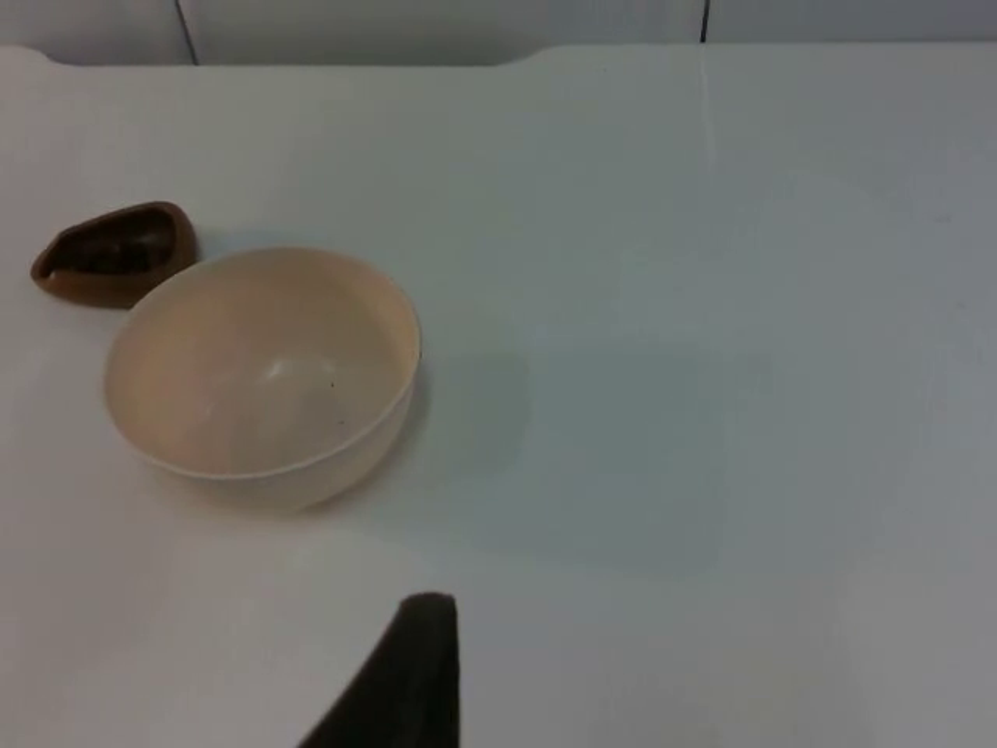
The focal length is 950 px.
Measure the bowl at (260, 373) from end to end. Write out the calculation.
Actual size ~ 14.3 cm
Edges: (116, 341), (408, 402)
Size in pixels = sqrt((408 - 116)**2 + (402 - 341)**2) = 298 px
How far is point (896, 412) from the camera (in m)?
0.484
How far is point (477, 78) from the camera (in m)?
0.703
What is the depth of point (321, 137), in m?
0.663
